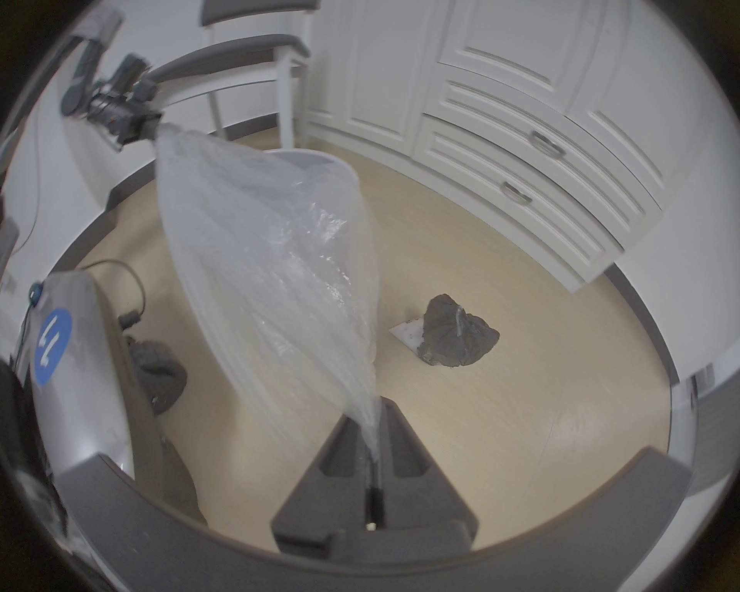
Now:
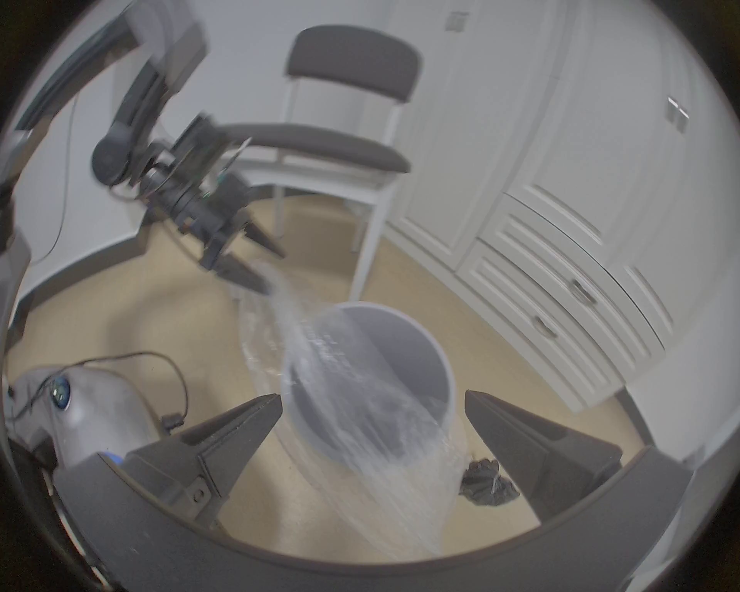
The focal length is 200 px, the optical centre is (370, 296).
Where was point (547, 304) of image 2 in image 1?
[512, 165]
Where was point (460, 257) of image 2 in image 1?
[412, 139]
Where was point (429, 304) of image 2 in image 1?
[386, 190]
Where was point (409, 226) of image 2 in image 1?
[357, 125]
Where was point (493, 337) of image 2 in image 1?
[463, 215]
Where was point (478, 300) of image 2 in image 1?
[441, 181]
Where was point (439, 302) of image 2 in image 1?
[399, 188]
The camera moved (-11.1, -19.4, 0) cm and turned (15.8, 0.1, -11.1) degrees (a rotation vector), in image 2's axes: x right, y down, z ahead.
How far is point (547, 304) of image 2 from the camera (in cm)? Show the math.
In image 1: (512, 165)
Lens distortion: too large to triangulate
Depth by eye ~ 54.0 cm
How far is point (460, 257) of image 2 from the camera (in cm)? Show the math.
In image 1: (412, 139)
Lens distortion: too large to triangulate
Depth by eye ~ 74.4 cm
